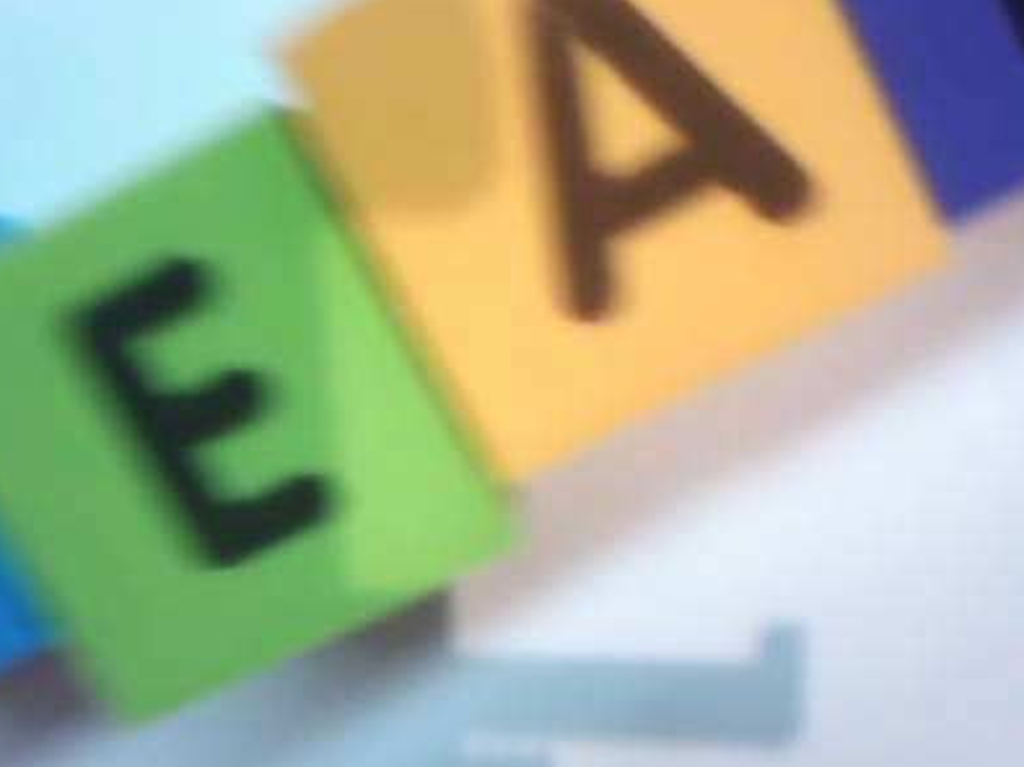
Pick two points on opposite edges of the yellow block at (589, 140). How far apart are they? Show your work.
Actual size ≈ 5.0 cm
Edges: (371, 253), (841, 11)
Apparent size = sqrt((841 - 371)^2 + (253 - 11)^2) = 529 px
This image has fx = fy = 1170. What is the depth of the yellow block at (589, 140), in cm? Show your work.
Distance from the camera = focal length * actual size / apparent size = 1170 * 5.0 / 529 = 11.1 cm
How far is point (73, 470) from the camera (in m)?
0.122
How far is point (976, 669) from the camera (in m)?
0.177
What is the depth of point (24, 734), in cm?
18.9
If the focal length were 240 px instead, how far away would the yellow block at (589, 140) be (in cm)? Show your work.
Distance from the camera = focal length * actual size / apparent size = 240 * 5.0 / 529 = 2.3 cm
